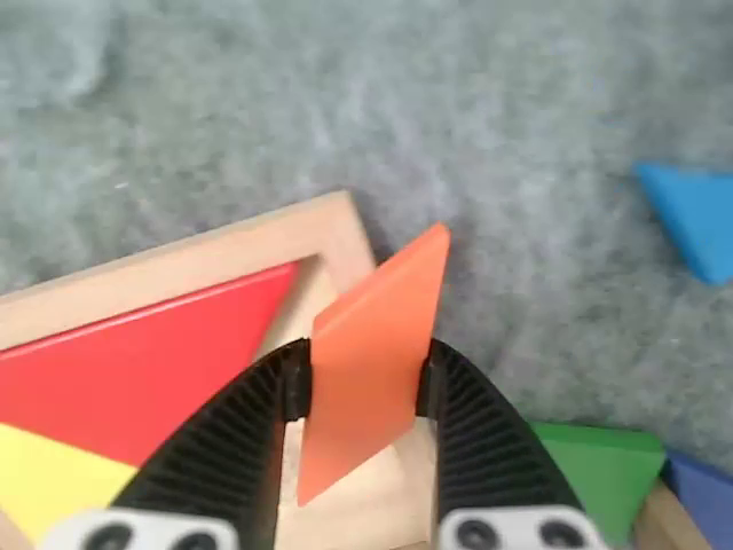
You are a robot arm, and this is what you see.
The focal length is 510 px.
### Is the red triangle at pixel (150,345) less than 20 centimetres away from where the picture was taken?
Yes

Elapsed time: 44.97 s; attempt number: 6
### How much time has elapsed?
The elapsed time is 44.97 s.

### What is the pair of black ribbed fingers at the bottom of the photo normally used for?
They are normally used for gripping and holding objects.

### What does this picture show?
A gripper with black fingers holds an orange parallelogram over a wooden tray containing red and yellow pieces, with blue and green pieces nearby on a grey surface.

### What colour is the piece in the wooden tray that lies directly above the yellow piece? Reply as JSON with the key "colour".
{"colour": "red"}

### Pick the nearer of the blue triangle at pixel (693,219) and the yellow triangle at pixel (41,482).
Should be the blue triangle.

